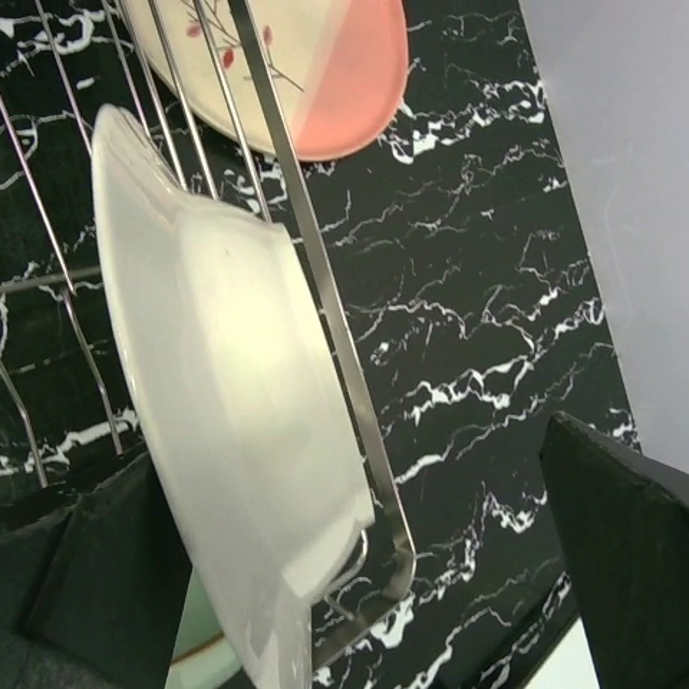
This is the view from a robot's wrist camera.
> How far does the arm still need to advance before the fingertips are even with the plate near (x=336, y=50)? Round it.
0.32 m
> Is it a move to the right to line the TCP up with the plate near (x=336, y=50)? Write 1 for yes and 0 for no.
0
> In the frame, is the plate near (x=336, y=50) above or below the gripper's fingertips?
above
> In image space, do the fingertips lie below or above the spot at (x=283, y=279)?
below
